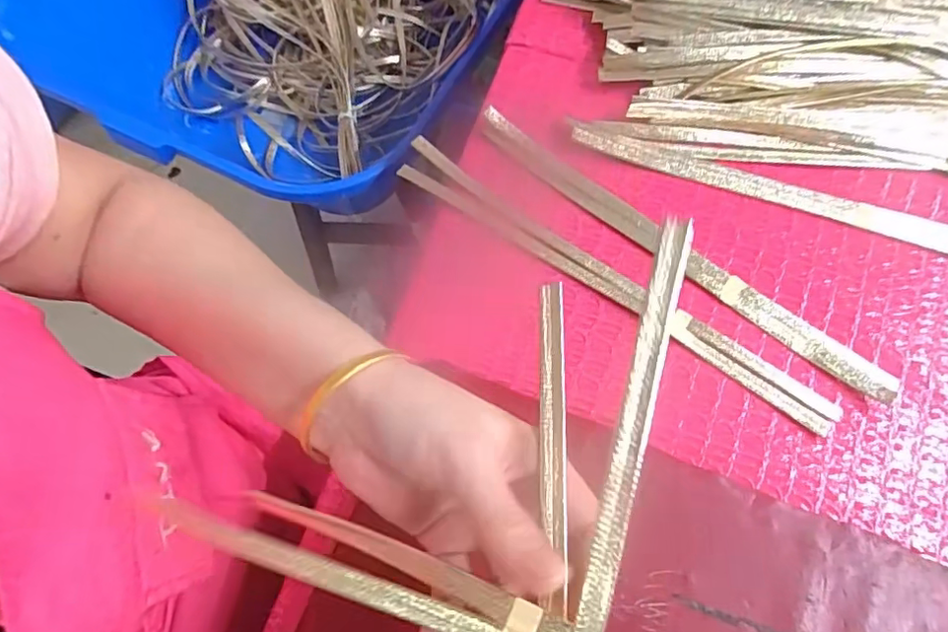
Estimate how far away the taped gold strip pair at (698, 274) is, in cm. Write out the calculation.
Endpoints: (483, 123), (894, 398)
Real span ≈ 31.5 cm
Span in pixels = √((894 − 483)² + (398 − 123)²) = 495 px
Focal length ≈ 550 px
Depth = focal length × real span ÷ span in pixels = 550 × 31.5 ÷ 495 = 35.0 cm
